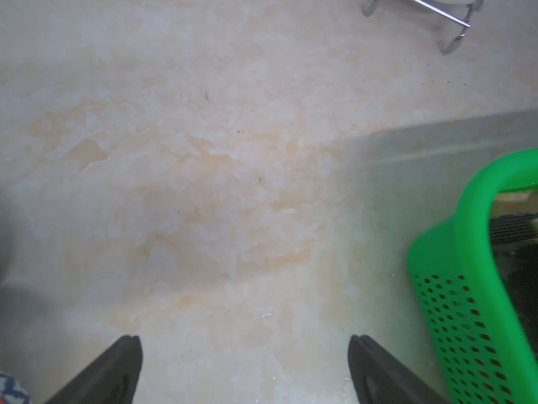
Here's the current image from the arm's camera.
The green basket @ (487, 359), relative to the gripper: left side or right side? Right for the green basket @ (487, 359).
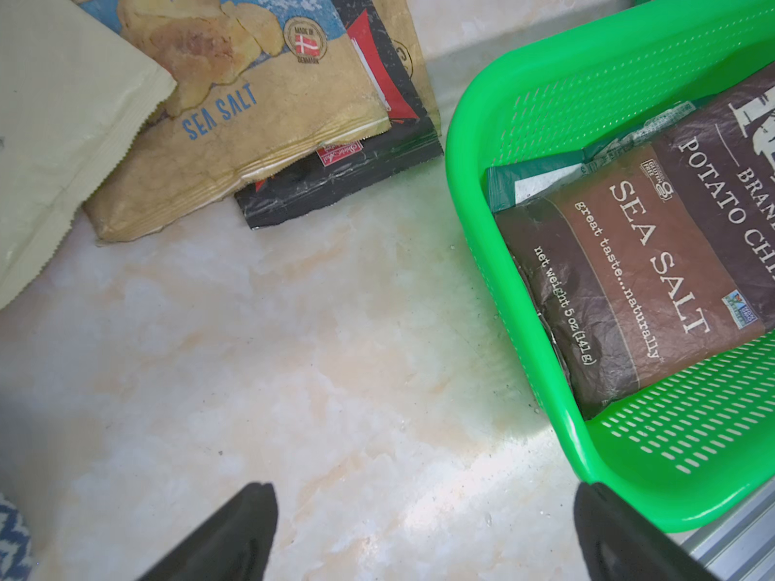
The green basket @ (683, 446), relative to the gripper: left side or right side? Right for the green basket @ (683, 446).
